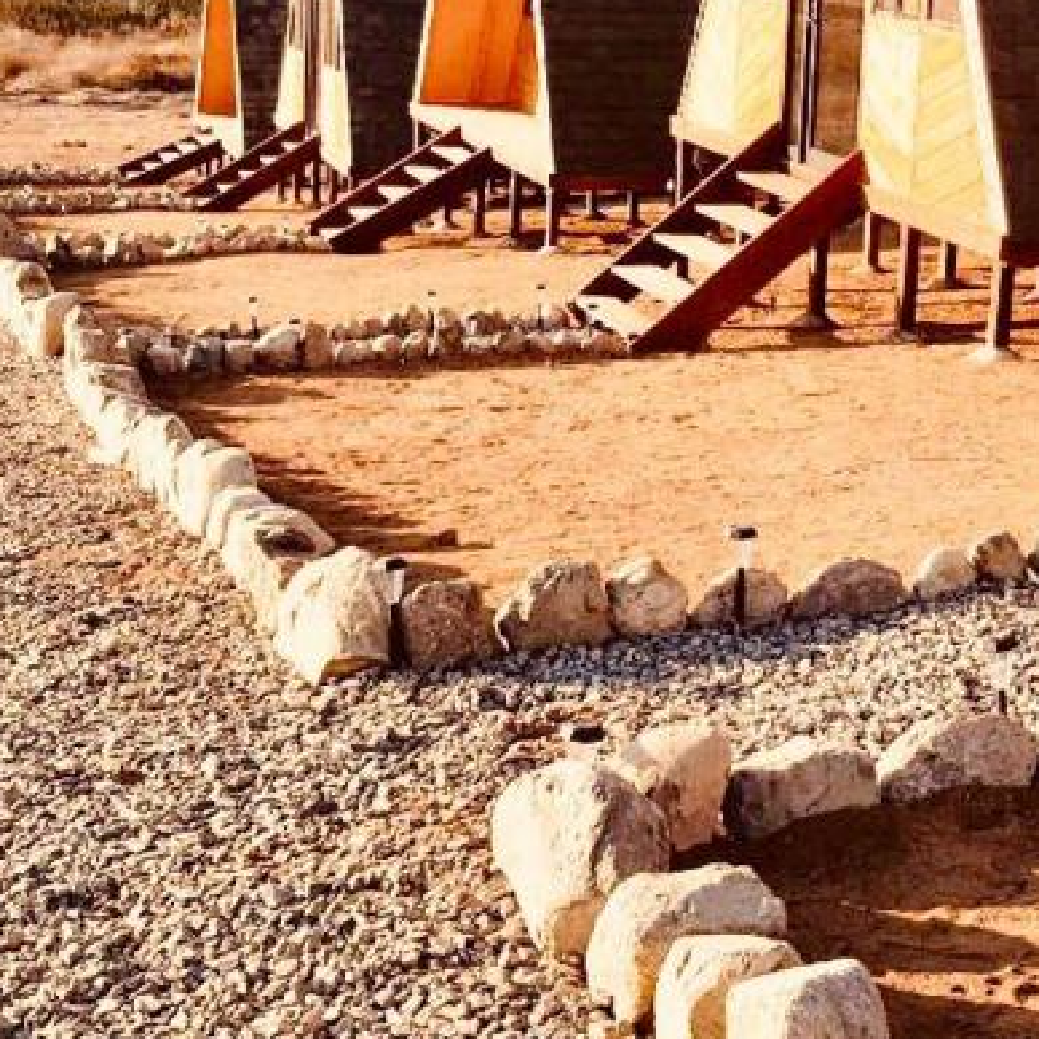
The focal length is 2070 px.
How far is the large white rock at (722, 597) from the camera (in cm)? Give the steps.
Edges: (692, 599), (788, 596)
Physical size ~ 34.3 cm
Size in the image = sqrt((788 - 692)**2 + (599 - 596)**2) = 96 px
Distance = focal length * physical size / size in the image = 2070 * 34.3 / 96 = 739.6 cm
